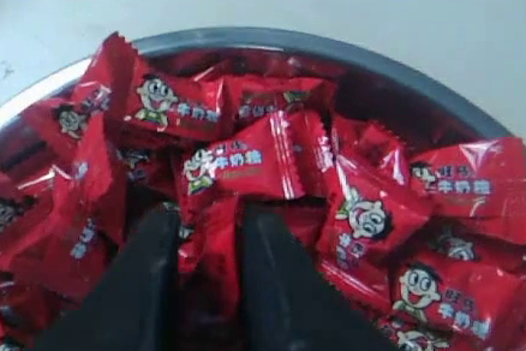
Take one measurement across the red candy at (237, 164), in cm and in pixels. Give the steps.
True span ≈ 3.6 cm
Opposite edges: (181, 176), (294, 153)
Span in pixels = √((294 − 181)² + (176 − 153)²) = 115 px
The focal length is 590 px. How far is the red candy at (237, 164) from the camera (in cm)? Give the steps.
Distance = focal length × true span / span in pixels = 590 × 3.6 / 115 = 18.5 cm
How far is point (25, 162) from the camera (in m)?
0.20
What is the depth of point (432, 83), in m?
0.19
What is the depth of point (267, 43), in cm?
19.9
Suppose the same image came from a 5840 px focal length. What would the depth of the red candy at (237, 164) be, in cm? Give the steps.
Distance = focal length × true span / span in pixels = 5840 × 3.6 / 115 = 182.8 cm
